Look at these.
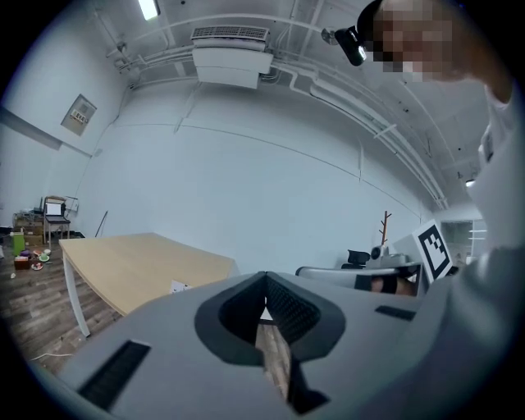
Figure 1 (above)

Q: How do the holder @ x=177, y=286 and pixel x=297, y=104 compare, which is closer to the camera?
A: The holder @ x=177, y=286.
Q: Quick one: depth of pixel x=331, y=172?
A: 1.38m.
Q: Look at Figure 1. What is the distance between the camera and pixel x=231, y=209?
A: 1.22m.
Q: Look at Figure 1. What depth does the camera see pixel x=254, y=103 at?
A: 1.34m.
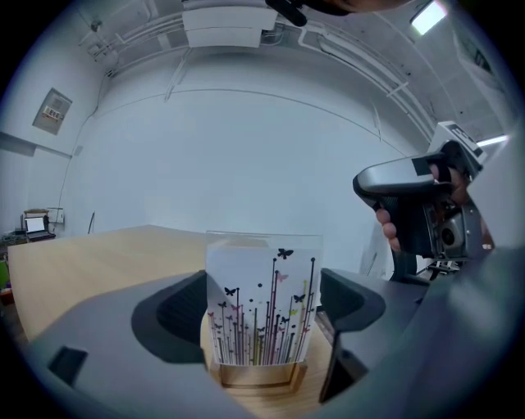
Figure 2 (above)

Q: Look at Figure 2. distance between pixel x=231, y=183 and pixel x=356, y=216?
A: 1.20m.
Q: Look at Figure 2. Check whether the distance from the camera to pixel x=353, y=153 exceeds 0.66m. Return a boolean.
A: True
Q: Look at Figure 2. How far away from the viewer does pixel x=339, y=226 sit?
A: 1.03m.
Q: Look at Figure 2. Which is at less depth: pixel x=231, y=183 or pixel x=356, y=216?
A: Pixel x=231, y=183.
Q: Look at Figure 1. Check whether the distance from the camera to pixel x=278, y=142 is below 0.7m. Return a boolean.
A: False
